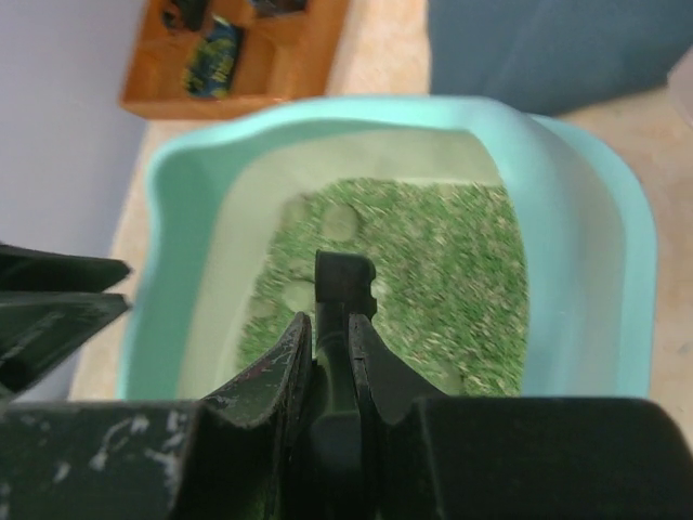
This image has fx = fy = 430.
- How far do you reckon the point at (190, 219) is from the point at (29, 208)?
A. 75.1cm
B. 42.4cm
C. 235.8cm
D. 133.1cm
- B
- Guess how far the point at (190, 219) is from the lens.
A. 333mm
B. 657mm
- A
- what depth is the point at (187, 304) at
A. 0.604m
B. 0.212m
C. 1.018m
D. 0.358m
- D
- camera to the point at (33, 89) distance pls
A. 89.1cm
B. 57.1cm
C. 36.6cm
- B
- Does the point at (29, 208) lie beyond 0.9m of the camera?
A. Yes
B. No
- B
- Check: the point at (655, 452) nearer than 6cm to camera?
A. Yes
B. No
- A
